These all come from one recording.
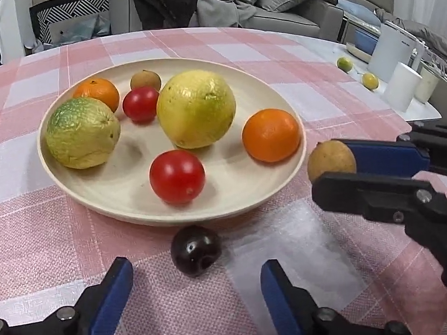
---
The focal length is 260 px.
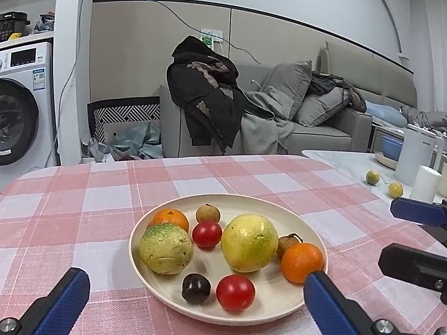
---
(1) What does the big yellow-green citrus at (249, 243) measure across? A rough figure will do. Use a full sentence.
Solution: The estimated width of the big yellow-green citrus at (249, 243) is 5 centimetres.
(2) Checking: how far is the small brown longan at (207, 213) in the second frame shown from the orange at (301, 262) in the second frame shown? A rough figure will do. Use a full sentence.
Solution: The direct distance between the small brown longan at (207, 213) in the second frame shown and the orange at (301, 262) in the second frame shown works out to 12 centimetres.
